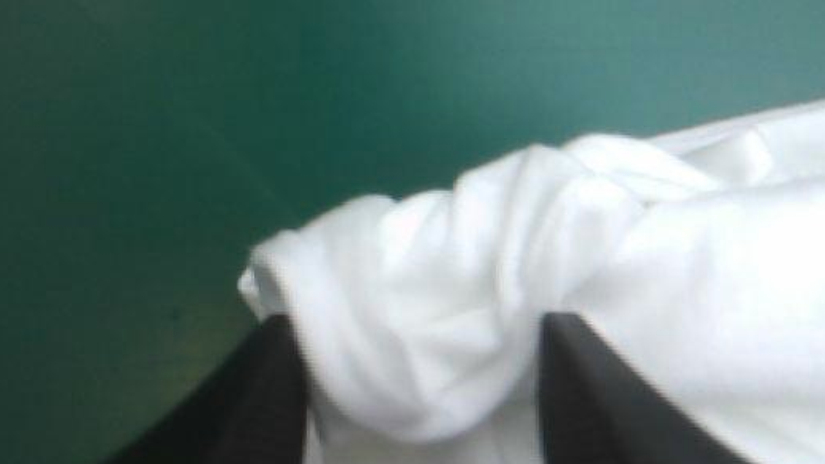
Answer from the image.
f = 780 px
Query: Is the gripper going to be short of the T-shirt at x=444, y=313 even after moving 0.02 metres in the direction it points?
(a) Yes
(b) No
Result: b
